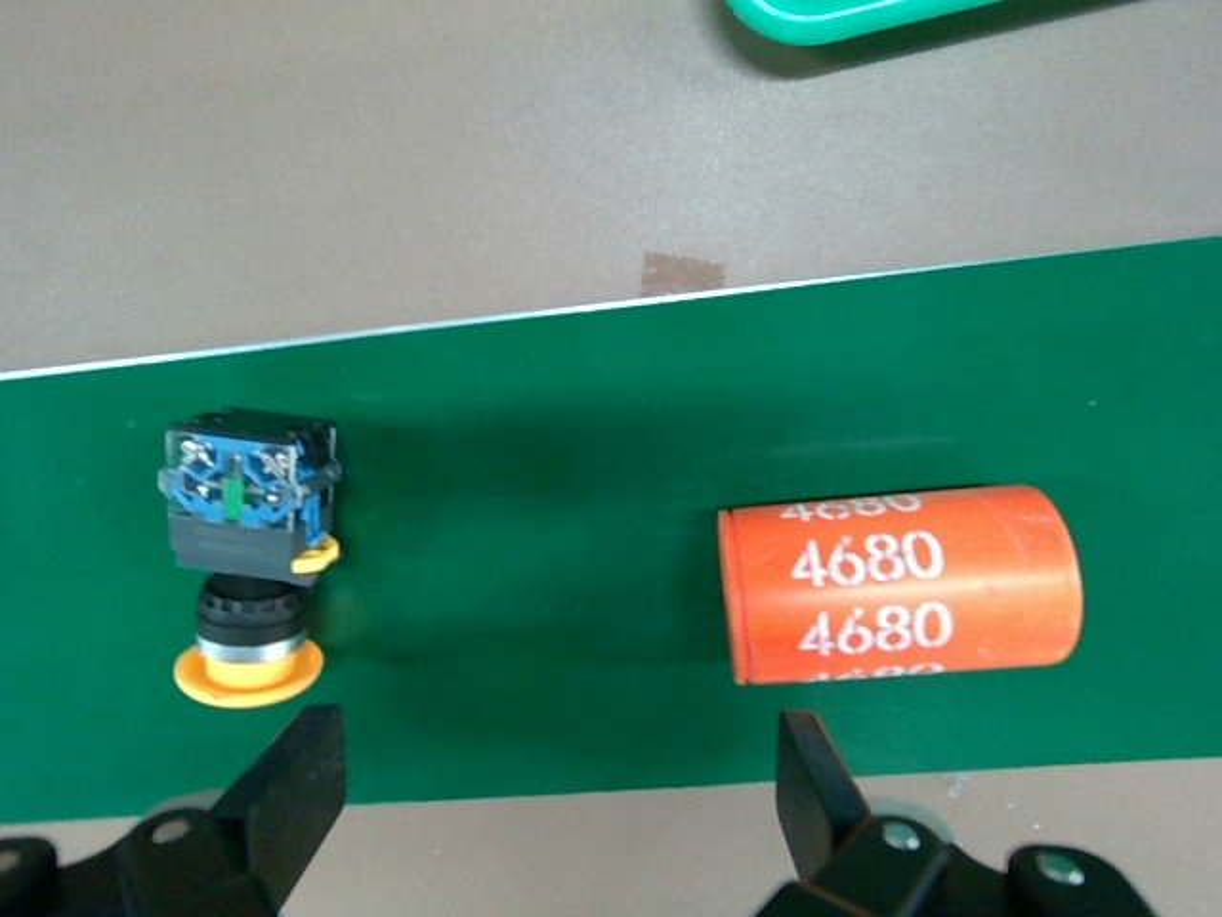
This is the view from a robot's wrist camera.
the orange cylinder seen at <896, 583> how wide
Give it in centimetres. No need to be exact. 4
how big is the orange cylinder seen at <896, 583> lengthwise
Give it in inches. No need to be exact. 3
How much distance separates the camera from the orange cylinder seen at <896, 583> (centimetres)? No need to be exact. 18
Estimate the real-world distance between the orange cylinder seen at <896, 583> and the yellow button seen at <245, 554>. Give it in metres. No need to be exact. 0.17
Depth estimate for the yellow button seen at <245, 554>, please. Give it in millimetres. 197
